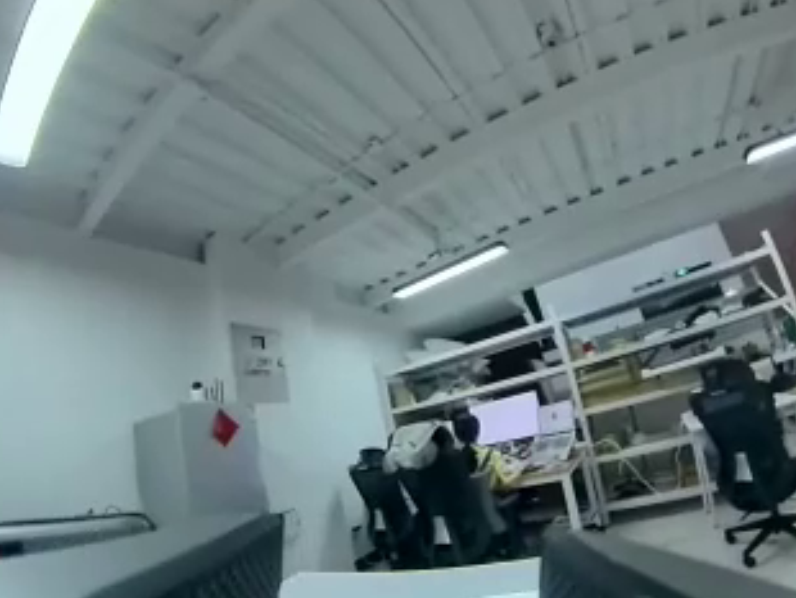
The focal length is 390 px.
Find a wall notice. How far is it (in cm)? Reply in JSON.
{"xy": [255, 363], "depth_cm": 296.4}
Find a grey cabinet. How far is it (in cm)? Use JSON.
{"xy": [188, 465], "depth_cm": 175.2}
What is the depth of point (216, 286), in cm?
289.4
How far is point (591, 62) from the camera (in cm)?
227.5
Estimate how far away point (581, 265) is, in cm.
377.2
